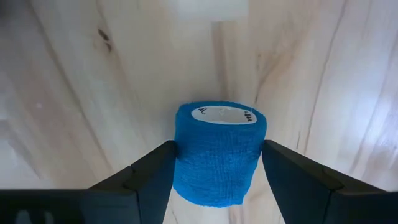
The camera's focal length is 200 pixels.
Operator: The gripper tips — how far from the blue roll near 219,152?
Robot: ~13 millimeters
